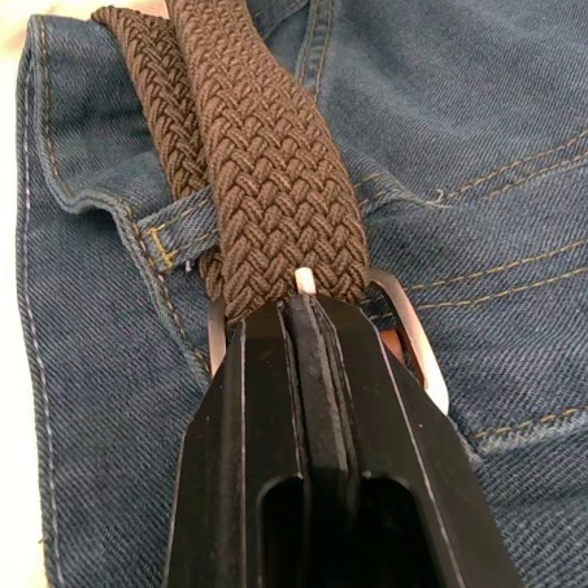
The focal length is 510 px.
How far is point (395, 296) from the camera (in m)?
0.094
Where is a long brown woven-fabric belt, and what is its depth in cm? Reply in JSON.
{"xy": [236, 127], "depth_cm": 10.9}
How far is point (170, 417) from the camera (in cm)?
10.1
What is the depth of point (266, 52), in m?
0.135
